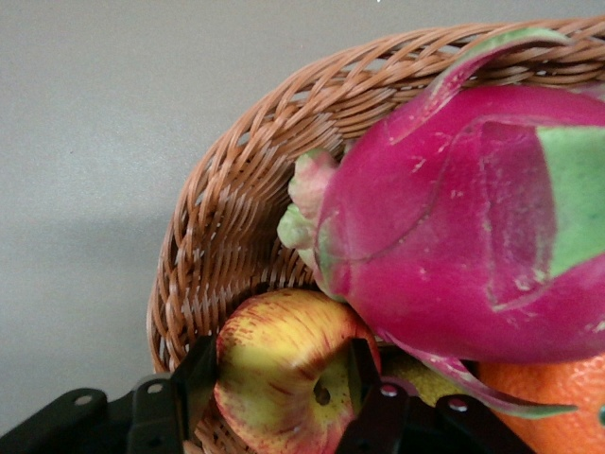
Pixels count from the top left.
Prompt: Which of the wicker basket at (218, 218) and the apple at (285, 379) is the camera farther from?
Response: The wicker basket.

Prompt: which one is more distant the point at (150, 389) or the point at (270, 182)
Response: The point at (270, 182).

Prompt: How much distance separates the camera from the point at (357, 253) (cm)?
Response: 11.5 centimeters.

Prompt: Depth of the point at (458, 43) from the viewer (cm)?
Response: 13.3 centimeters.

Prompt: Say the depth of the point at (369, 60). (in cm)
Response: 13.6 centimeters.

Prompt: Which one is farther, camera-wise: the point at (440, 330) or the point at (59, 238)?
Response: The point at (59, 238).

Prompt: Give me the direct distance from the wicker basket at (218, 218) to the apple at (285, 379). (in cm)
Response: 7.1 centimeters.

